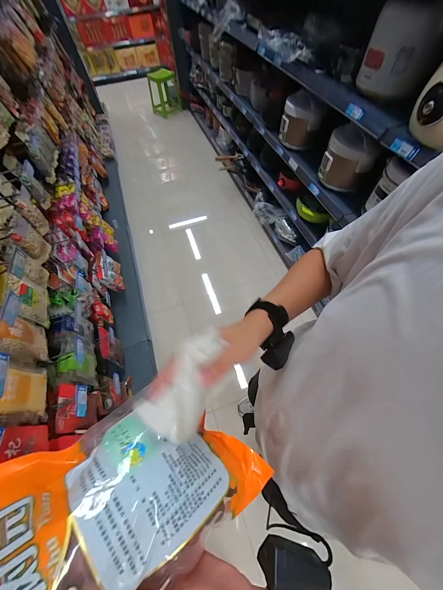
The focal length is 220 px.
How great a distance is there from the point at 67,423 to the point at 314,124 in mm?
2084

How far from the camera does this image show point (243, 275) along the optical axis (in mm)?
2027

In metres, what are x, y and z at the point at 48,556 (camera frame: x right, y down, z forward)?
(-0.134, 0.202, 0.174)

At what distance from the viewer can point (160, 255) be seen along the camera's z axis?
222.7 centimetres

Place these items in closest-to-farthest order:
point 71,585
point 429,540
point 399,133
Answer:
point 429,540, point 71,585, point 399,133

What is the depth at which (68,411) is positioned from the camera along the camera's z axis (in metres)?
0.805

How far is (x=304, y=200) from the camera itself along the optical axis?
1.656 metres

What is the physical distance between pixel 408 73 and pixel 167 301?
209.8 centimetres

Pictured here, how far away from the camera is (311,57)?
4.093ft

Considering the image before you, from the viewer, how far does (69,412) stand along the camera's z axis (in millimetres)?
806

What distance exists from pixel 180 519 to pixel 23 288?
91.7cm

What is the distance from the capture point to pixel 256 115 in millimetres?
2021

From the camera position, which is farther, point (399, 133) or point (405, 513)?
point (399, 133)

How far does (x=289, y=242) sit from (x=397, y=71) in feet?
3.569

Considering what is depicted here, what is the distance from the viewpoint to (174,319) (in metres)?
2.025

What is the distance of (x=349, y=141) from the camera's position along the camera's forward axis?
45.61 inches

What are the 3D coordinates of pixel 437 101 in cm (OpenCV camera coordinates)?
(66.5, -59.6, 69.0)

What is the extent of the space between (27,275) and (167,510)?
1.011 meters

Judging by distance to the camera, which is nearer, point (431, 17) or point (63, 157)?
point (431, 17)

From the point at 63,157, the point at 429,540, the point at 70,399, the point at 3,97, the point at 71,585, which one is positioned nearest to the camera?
the point at 429,540

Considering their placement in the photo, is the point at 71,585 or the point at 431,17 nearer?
the point at 71,585

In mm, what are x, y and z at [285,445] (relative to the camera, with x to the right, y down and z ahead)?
(90, 210, 313)

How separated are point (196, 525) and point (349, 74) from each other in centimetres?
181.0
